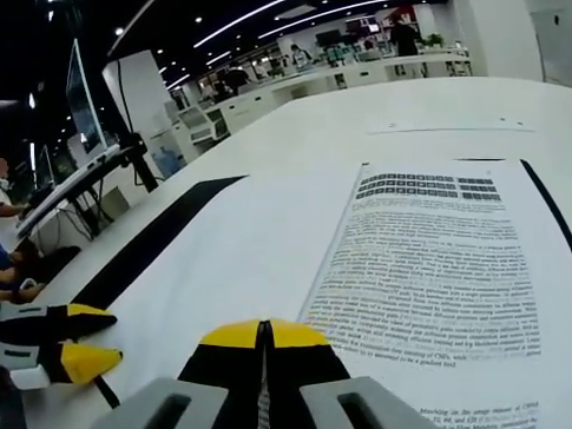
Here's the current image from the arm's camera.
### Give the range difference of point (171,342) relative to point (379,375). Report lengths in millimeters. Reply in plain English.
Point (171,342) is 51 millimetres farther back.

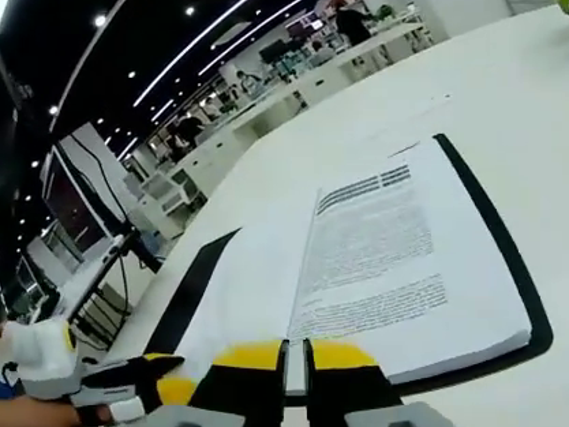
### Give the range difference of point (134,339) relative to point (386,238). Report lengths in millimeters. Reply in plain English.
Point (134,339) is 186 millimetres farther back.

